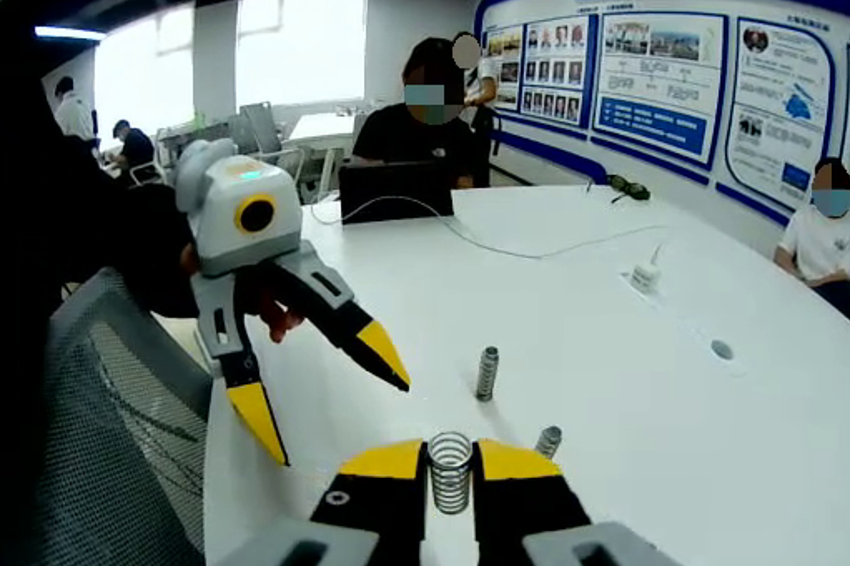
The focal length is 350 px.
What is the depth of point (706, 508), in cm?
18.7
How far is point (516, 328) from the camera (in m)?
0.402
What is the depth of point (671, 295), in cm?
48.0
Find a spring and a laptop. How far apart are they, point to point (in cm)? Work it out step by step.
Spring: at (448, 448), depth ≈ 11.3 cm
Laptop: at (366, 182), depth ≈ 62.1 cm
Difference in the image plane ≈ 28.3 cm
Depth difference = 62.1 - 11.3 = 50.8 cm
Total distance = √(difference in the image plane² + depth difference²) = √(28.3² + 50.8²) = 58.2 cm
